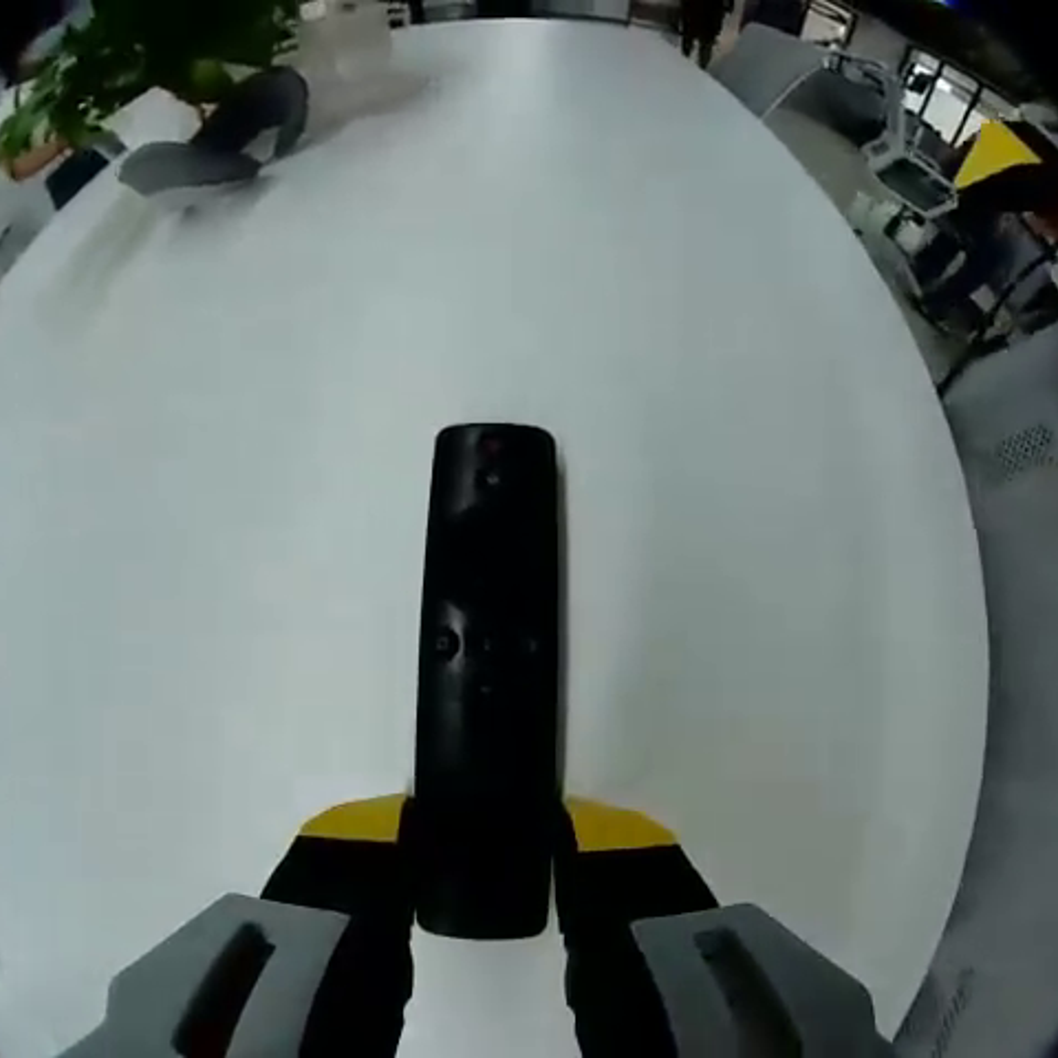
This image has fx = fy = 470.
Question: Give me the width of the black remote control, please. In cm, please. Roughly is fine. Answer in JSON.
Answer: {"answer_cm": 4}

